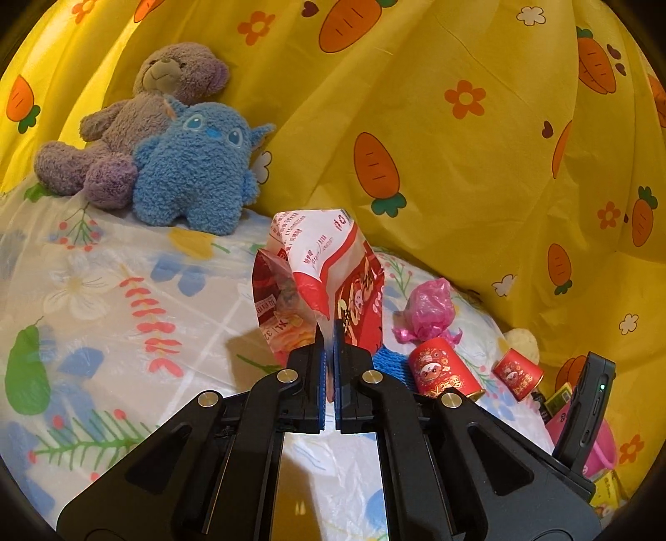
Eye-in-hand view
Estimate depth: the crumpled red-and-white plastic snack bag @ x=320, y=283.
0.11 meters.
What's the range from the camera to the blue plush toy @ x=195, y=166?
0.28 meters.
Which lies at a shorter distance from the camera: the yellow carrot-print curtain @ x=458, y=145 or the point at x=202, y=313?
The point at x=202, y=313.
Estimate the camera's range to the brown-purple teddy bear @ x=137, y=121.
0.29 meters.
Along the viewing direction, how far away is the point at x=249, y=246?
0.33 meters.
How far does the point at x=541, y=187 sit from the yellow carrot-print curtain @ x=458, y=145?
0.17 meters.
